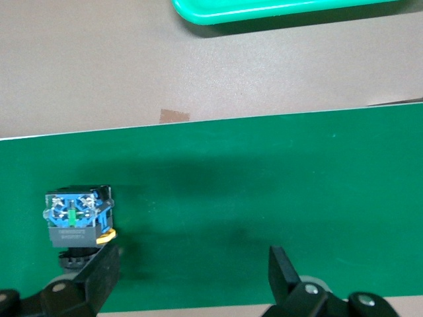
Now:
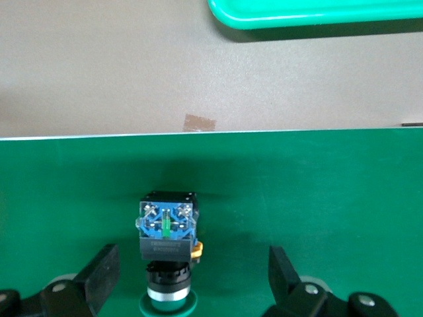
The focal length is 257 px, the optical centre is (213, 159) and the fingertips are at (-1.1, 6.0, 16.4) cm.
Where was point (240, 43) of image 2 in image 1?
[208, 38]
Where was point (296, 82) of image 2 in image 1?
[263, 72]
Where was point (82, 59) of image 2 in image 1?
[59, 62]
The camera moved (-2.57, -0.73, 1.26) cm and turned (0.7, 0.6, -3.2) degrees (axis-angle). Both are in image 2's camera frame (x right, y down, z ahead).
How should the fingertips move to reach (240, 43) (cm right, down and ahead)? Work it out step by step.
Match in image 1: (208, 38)
Lens distortion: small
Without the rotation = (208, 38) rotated by (-0.7, -0.6, 3.2) degrees = (212, 42)
Parallax in x = 212 - 240 = -28 px
Pixels from centre = 212 - 213 = -1 px
Depth = (focal length * move right - pixels from centre * move ahead) / parallax = (257 * (-2.57) - (-1) * 1.26) / (-28) = (-660.49 - (-1.26)) / (-28) = -659.23 / (-28) = 23.5 cm
Right of the camera: about 2.6 cm
Down from the camera: about -10.7 cm
From the fingertips = (right, down, depth) - fingertips = (2.6, -10.7, 23.5) - (-1.1, 6.0, 16.4) = (3.7, -16.7, 7.1) cm
Is that point where the fingertips would close? no
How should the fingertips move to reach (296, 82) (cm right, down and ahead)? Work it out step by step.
Match in image 1: (263, 72)
Lens distortion: small
Without the rotation = (263, 72) rotated by (-0.7, -0.6, 3.2) degrees = (265, 78)
Parallax in x = 265 - 296 = -31 px
Pixels from centre = 265 - 213 = 52 px
Depth = (focal length * move right - pixels from centre * move ahead) / parallax = (257 * (-2.57) - 52 * 1.26) / (-31) = (-660.49 - 65.52) / (-31) = -726.01 / (-31) = 23.4 cm
Right of the camera = (x - centre x) * depth / focal length = (296 - 213) * 23.4 / 257 = 7.6 cm
Down from the camera = (y - centre y) * depth / focal length = (82 - 159) * 23.4 / 257 = -7.0 cm
From the fingertips = (right, down, depth) - fingertips = (7.6, -7.0, 23.4) - (-1.1, 6.0, 16.4) = (8.7, -13.0, 7.0) cm
Is that point where the fingertips would close? no
